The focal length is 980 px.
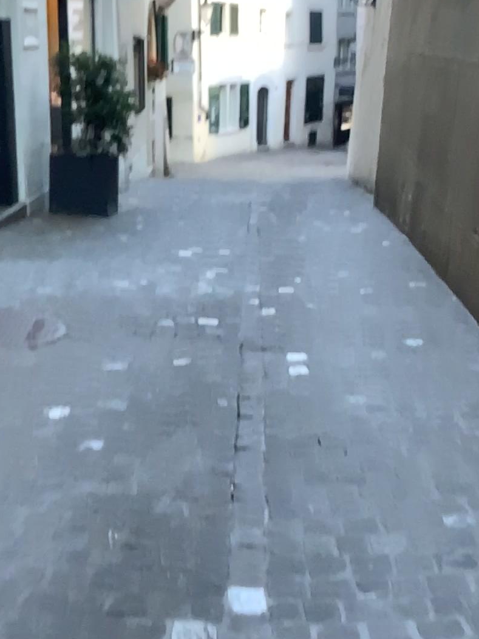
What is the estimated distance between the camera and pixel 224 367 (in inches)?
173

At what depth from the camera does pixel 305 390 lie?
4.09 m

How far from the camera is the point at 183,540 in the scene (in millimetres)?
2716

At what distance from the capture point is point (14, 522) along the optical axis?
2.79 metres

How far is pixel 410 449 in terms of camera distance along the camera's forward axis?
340cm

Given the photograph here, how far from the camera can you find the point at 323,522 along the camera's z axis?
9.36 feet

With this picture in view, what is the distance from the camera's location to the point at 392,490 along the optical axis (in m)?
3.07

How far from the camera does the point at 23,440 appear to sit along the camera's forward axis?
341 centimetres
